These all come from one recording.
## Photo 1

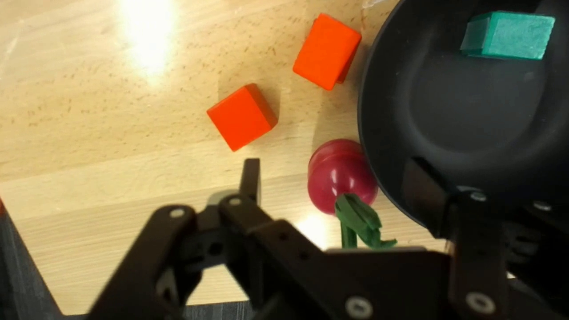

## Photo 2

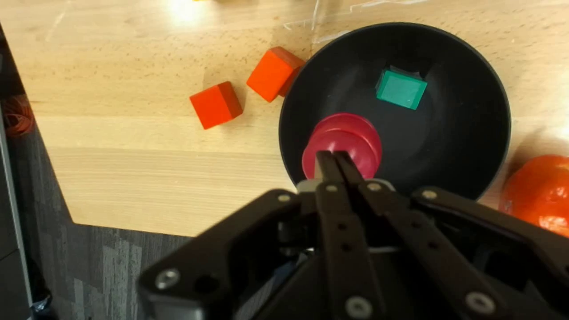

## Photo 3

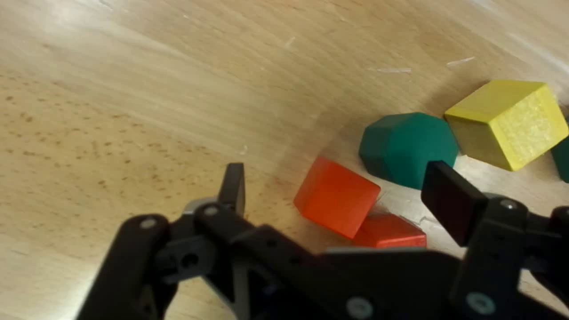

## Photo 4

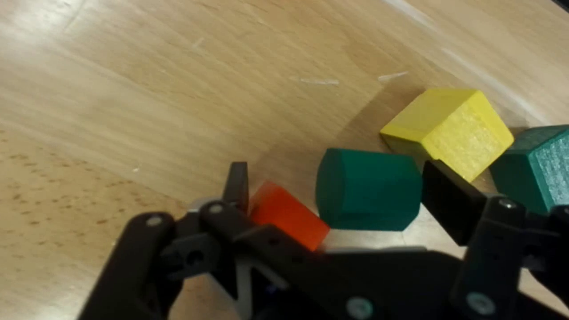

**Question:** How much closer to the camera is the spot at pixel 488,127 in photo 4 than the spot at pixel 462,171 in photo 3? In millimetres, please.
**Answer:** 53

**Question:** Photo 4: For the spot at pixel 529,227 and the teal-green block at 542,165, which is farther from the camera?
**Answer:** teal-green block at 542,165

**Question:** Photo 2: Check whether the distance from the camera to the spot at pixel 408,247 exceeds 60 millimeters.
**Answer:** yep

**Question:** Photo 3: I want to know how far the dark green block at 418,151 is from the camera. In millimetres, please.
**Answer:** 161

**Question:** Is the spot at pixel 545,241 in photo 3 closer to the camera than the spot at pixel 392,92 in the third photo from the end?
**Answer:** yep

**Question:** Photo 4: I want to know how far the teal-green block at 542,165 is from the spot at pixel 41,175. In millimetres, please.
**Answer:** 248

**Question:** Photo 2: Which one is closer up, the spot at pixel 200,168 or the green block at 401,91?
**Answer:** green block at 401,91

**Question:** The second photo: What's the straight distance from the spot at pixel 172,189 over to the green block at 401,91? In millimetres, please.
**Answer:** 301

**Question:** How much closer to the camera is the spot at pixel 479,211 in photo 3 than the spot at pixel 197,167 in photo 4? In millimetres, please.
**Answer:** 42

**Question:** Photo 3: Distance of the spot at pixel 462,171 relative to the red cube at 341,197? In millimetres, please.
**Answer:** 94

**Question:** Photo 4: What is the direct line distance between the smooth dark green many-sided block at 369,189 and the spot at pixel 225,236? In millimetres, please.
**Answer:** 69

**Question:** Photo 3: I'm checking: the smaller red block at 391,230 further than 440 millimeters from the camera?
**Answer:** nope

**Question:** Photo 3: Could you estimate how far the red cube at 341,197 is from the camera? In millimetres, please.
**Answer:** 170

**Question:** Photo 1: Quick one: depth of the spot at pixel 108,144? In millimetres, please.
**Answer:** 294

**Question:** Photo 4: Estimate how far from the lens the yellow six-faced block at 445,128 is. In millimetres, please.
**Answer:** 152

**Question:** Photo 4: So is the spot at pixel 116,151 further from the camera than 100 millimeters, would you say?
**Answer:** yep

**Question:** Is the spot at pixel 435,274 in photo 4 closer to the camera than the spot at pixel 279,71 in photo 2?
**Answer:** yep

